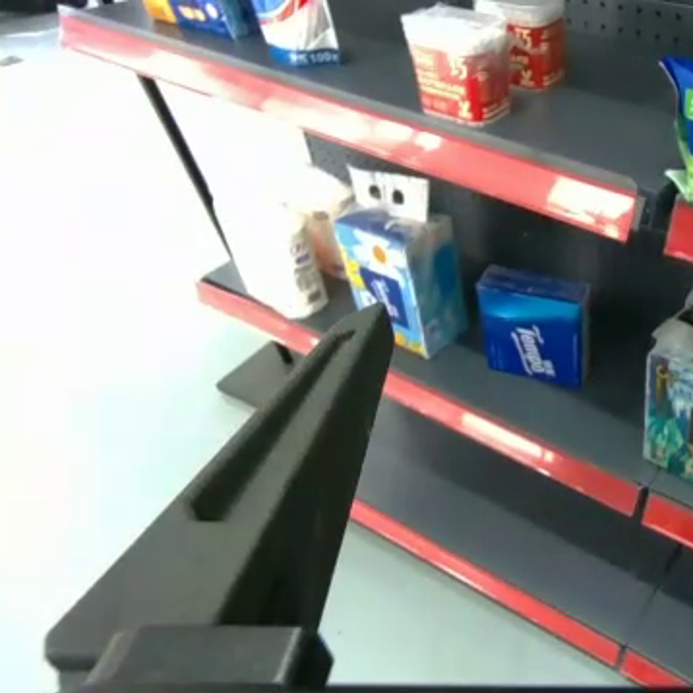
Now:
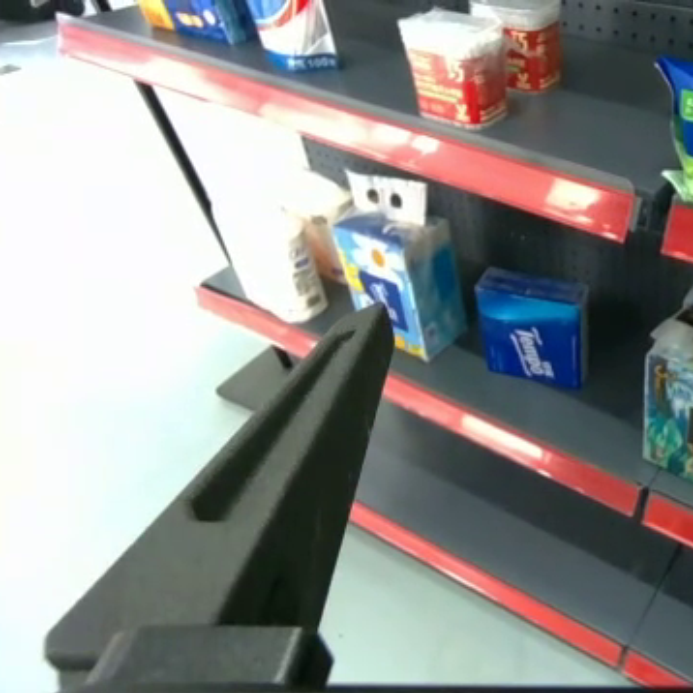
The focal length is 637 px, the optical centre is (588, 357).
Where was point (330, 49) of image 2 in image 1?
[332, 44]
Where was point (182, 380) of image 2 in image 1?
[183, 375]
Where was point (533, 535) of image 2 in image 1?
[532, 533]
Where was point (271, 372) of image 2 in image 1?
[272, 368]
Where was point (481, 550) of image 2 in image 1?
[480, 548]
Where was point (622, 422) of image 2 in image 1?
[622, 422]
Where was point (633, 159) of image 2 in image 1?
[637, 158]
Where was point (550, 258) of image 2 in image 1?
[552, 256]
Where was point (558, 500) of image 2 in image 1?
[558, 499]
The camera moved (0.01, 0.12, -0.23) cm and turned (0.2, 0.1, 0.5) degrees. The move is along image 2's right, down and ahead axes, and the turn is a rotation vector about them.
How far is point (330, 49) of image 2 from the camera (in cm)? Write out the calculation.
Match in image 1: (332, 44)
Lens distortion: small
Without the rotation = (332, 44) rotated by (-0.2, -0.1, -0.5) degrees = (328, 49)
Parallax in x = 328 - 330 = -2 px, too small to triangulate
Depth ≈ 71.4 cm
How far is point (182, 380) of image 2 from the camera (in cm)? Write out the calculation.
Match in image 1: (183, 375)
Lens distortion: small
Without the rotation = (183, 375) rotated by (-0.2, -0.1, -0.5) degrees = (182, 381)
Parallax in y = 381 - 380 = 1 px, too small to triangulate
Depth ≈ 186.8 cm
